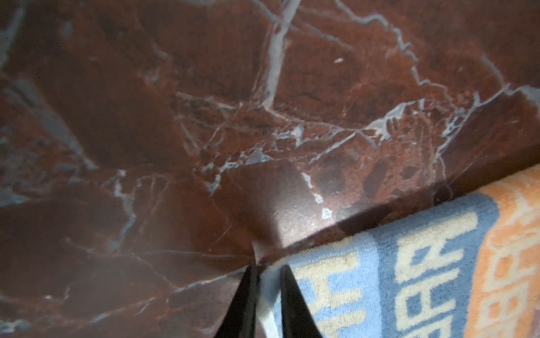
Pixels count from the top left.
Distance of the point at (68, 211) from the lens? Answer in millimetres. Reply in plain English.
The z-distance from the camera to the point at (68, 211) is 72mm.
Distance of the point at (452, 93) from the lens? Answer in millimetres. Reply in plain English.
The z-distance from the camera to the point at (452, 93) is 85mm.
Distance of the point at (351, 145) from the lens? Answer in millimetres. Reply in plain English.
The z-distance from the camera to the point at (351, 145) is 84mm.
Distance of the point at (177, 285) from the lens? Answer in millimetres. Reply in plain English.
The z-distance from the camera to the point at (177, 285) is 91mm.
